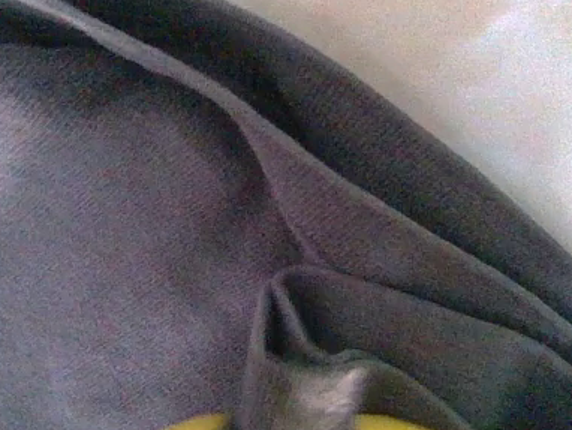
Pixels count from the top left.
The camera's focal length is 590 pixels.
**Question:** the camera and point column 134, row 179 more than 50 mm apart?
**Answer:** yes

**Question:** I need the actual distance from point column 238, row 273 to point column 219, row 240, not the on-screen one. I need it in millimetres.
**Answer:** 7

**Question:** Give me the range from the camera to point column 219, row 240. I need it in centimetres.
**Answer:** 10.5

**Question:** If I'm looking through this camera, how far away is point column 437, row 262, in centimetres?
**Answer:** 9.0

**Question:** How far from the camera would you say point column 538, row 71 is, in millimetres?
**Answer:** 90

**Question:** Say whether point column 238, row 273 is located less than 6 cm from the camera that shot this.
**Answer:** no

